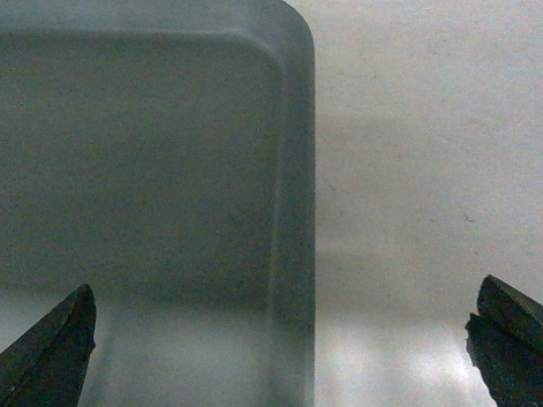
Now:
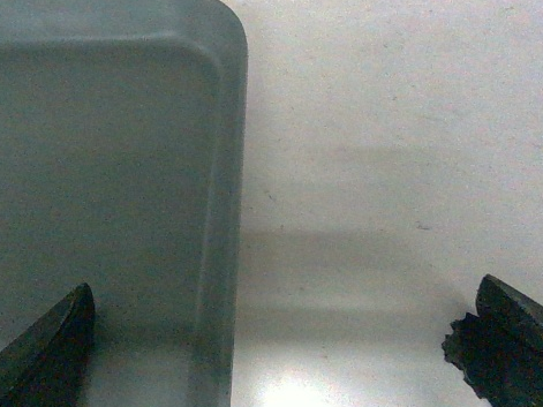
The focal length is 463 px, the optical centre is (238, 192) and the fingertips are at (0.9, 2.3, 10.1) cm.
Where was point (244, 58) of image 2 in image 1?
[312, 59]
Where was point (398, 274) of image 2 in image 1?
[446, 261]
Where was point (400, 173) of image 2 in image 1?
[448, 171]
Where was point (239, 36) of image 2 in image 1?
[306, 38]
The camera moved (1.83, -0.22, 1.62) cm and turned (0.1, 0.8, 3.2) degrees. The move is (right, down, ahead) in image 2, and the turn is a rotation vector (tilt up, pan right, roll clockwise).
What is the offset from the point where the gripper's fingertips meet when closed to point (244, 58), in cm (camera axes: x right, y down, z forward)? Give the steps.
Same point in image 1: (312, 59)
Lens distortion: small
With the camera's turn undone = (312, 59) rotated by (-0.1, -0.8, -3.2) degrees = (298, 56)
Parallax in x = 298 - 244 = 54 px
Pixels from centre = 298 - 238 = 60 px
Depth = (focal length × move right - pixels from centre × move ahead) / parallax = (463 × 1.83 - 60 × 1.62) / 54 = (847.29 - 97.2) / 54 = 750.09 / 54 = 13.9 cm
Right of the camera = (x - centre x) × depth / focal length = (244 - 238) × 13.9 / 463 = 0.2 cm
Down from the camera = (y - centre y) × depth / focal length = (58 - 192) × 13.9 / 463 = -4.0 cm
From the fingertips = (right, down, depth) - fingertips = (0.2, -4.0, 13.9) - (0.9, 2.3, 10.1) = (-0.7, -6.3, 3.8) cm
Would the fingertips close on that exact spot? no
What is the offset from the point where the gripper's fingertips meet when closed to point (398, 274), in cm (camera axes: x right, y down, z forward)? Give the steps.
Same point in image 1: (446, 261)
Lens distortion: small
With the camera's turn undone = (446, 261) rotated by (-0.1, -0.8, -3.2) degrees = (442, 250)
Parallax in x = 442 - 398 = 44 px
Pixels from centre = 442 - 238 = 204 px
Depth = (focal length × move right - pixels from centre × move ahead) / parallax = (463 × 1.83 - 204 × 1.62) / 44 = (847.29 - 330.48) / 44 = 516.81 / 44 = 11.7 cm
Right of the camera = (x - centre x) × depth / focal length = (398 - 238) × 11.7 / 463 = 4.0 cm
Down from the camera = (y - centre y) × depth / focal length = (274 - 192) × 11.7 / 463 = 2.1 cm
From the fingertips = (right, down, depth) - fingertips = (4.0, 2.1, 11.7) - (0.9, 2.3, 10.1) = (3.1, -0.2, 1.6) cm
Would the fingertips close on that exact spot? no
